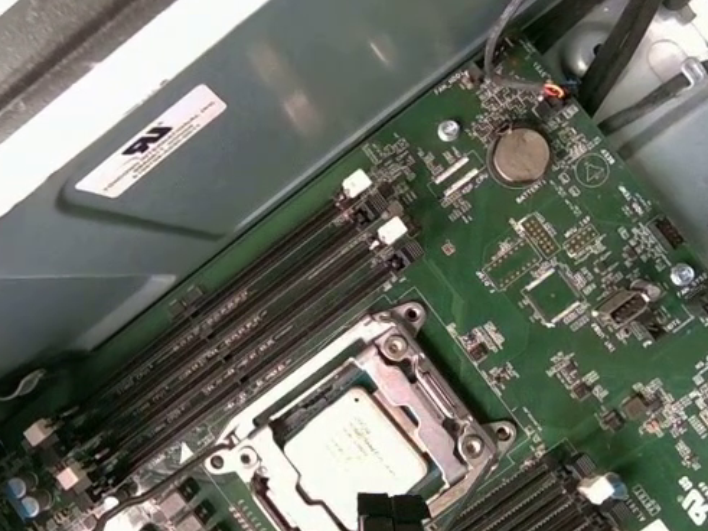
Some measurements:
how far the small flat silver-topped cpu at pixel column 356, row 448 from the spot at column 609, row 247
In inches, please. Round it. The distance is about 5 in.
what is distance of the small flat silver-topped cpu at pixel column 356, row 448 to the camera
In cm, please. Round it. I'd estimate 21 cm.
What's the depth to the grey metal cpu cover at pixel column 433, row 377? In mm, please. Maybe 208 mm.
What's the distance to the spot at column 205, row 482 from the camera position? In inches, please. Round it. Approximately 9 in.
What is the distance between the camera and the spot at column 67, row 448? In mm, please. 207 mm or so.
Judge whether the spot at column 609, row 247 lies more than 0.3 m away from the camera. nope
